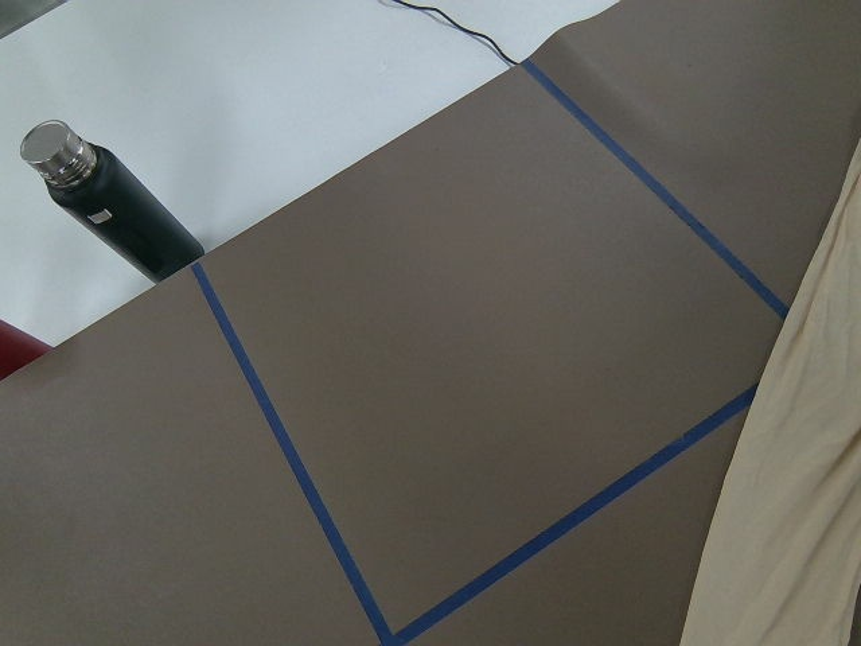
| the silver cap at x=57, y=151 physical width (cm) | 6.5 |
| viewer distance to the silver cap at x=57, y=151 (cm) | 55.6 |
